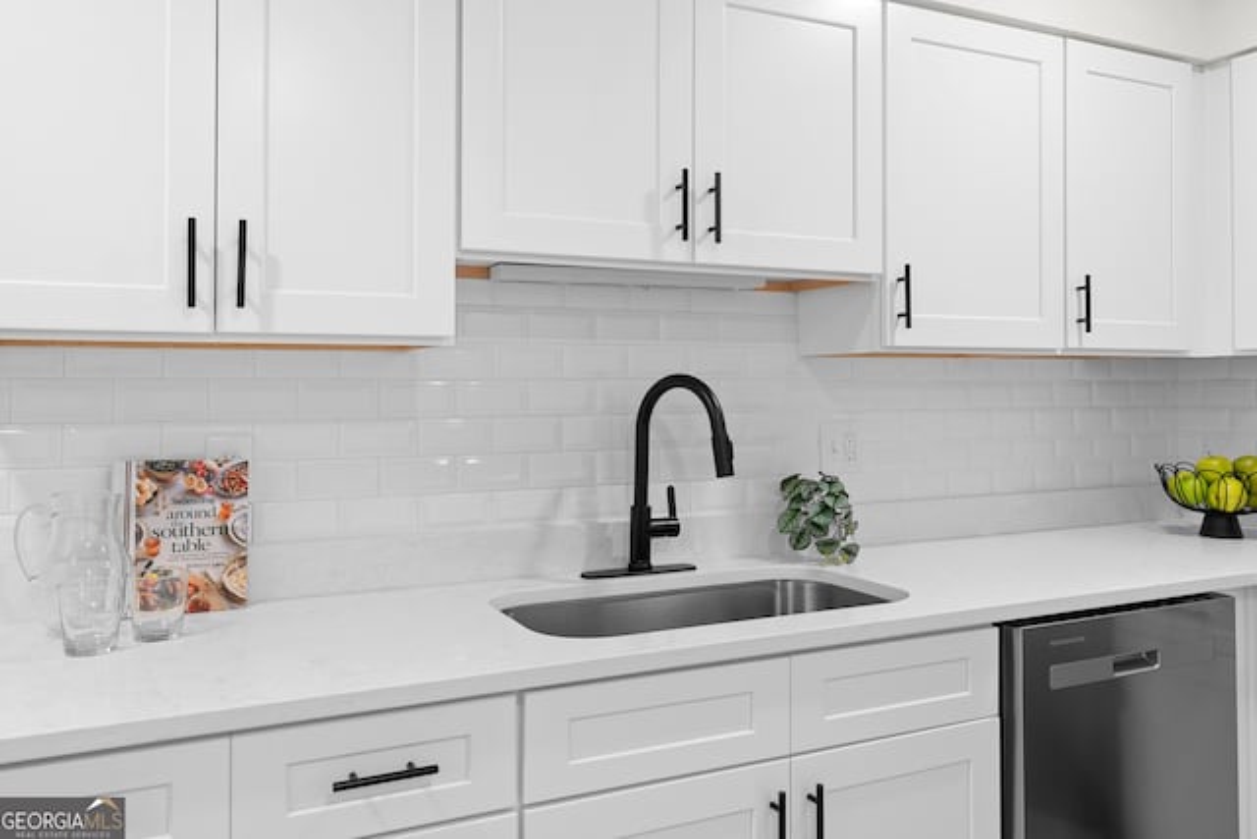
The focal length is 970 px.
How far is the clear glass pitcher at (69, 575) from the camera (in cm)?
168.3
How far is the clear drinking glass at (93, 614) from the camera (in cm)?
151.5
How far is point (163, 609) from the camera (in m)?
1.58
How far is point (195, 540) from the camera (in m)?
1.80
